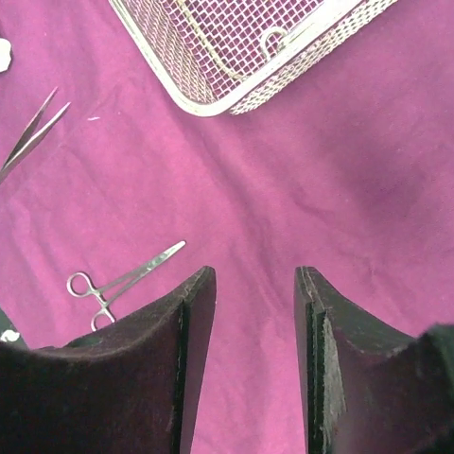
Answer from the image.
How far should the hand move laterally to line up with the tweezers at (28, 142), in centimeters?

21 centimeters left

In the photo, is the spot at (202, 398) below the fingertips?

yes

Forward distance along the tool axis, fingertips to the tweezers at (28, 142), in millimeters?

192 millimeters

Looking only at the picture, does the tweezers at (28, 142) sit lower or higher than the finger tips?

higher

